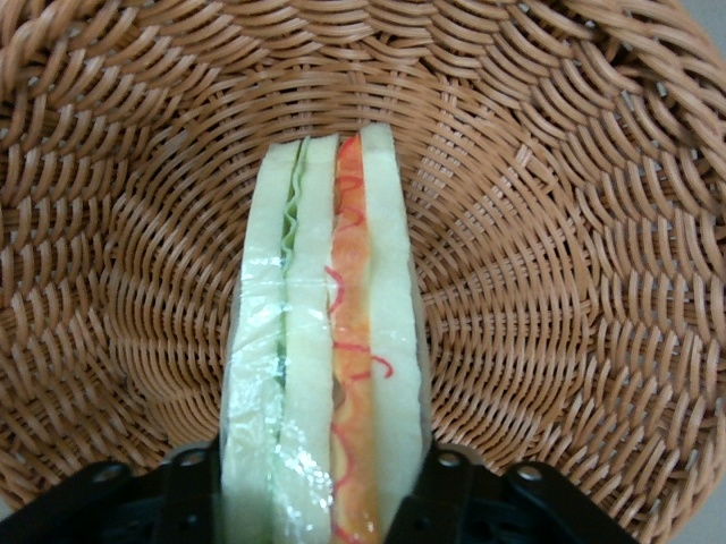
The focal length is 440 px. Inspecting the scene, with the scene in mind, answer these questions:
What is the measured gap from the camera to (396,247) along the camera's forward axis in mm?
126

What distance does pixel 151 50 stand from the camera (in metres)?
0.143

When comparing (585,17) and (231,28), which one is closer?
(585,17)

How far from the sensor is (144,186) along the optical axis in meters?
0.179

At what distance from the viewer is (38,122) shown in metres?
0.141

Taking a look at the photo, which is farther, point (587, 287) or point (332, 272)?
point (587, 287)

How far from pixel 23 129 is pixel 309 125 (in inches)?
3.70

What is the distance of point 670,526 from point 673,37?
173mm

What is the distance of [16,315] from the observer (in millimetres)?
170

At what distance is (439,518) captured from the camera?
0.283 feet

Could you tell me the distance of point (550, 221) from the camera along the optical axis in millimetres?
177

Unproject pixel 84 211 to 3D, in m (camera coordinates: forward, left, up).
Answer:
(0.177, 0.114, 0.027)

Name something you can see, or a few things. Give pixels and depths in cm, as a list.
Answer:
- sandwich (326,339): 11.1 cm

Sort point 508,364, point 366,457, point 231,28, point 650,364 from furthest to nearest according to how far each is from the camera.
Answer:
point 508,364 > point 650,364 > point 231,28 > point 366,457

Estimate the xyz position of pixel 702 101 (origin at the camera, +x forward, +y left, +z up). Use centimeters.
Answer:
(12.2, -9.4, 4.9)

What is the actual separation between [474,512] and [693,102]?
0.405 feet

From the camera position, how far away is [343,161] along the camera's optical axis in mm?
149

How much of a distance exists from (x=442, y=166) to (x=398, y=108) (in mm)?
28
